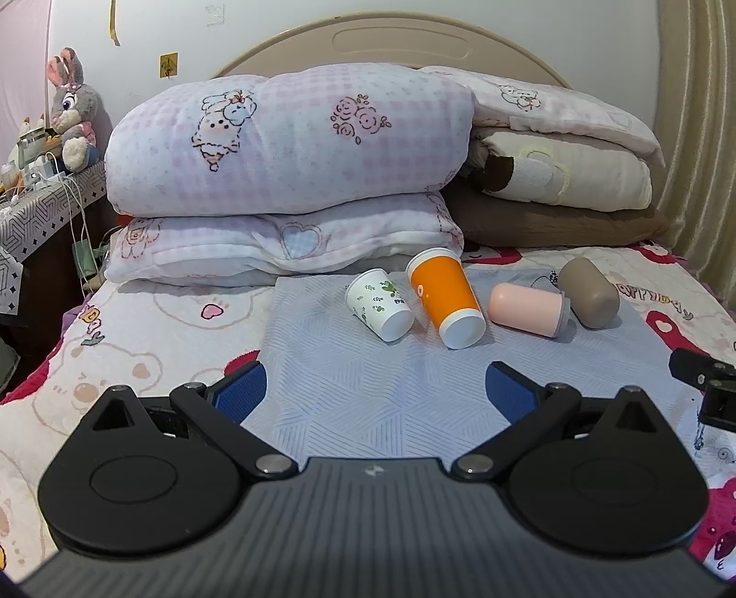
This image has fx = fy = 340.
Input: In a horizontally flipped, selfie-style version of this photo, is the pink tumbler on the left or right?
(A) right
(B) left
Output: B
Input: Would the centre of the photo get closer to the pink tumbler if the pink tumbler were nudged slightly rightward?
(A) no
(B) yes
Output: A
